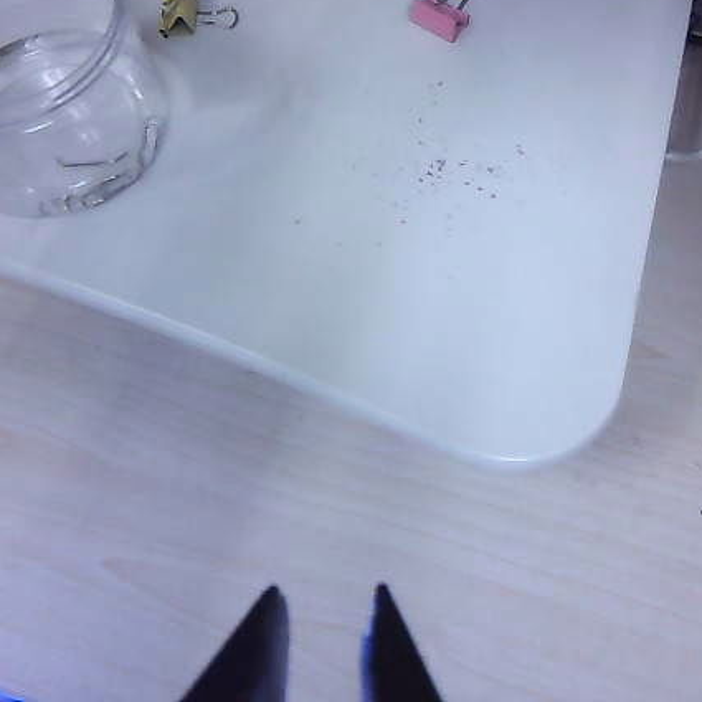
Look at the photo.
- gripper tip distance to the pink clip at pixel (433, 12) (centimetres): 32.6
